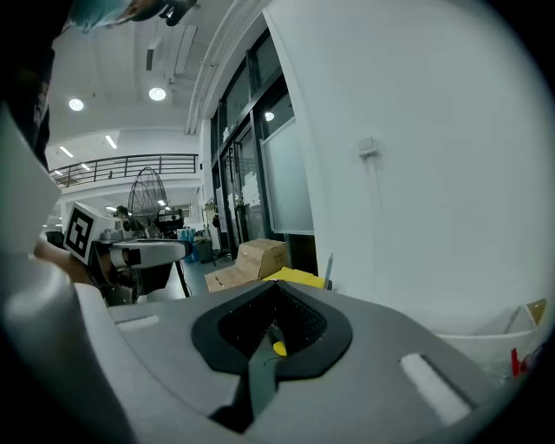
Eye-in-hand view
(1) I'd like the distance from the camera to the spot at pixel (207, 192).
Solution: approximately 3.36 m
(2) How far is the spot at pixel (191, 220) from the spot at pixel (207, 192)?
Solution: approximately 1.57 m
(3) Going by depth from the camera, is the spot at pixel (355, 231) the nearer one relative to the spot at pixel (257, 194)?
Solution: yep
